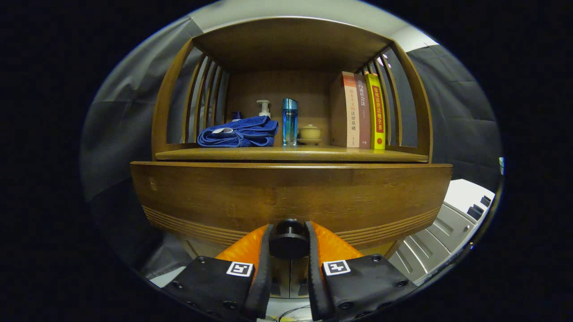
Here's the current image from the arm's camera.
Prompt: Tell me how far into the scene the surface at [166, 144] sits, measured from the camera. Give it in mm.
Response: 237 millimetres

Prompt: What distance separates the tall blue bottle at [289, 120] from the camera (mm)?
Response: 491 millimetres

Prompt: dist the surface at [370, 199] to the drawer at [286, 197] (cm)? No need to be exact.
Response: 11 centimetres

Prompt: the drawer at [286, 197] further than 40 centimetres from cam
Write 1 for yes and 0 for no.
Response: 0

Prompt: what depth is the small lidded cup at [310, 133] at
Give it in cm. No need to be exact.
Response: 47 centimetres

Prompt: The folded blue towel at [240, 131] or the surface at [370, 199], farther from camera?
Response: the folded blue towel at [240, 131]

